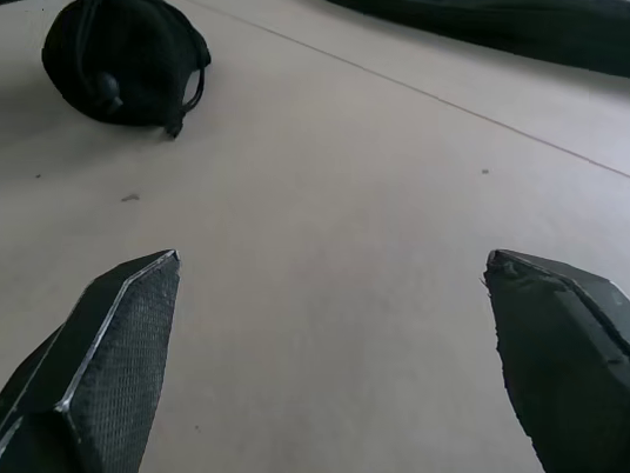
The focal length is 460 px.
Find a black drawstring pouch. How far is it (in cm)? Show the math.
Pixel: (121, 52)
Edge pixels: (92, 117), (163, 1)
Apparent size = √((163 - 92)² + (117 - 1)²) = 136 px
Real size ≈ 8.1 cm
Distance from the camera = focal length · real size / apparent size = 460 · 8.1 / 136 = 27.4 cm
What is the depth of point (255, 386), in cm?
15.0
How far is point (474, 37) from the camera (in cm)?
40.3
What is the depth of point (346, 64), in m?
0.35
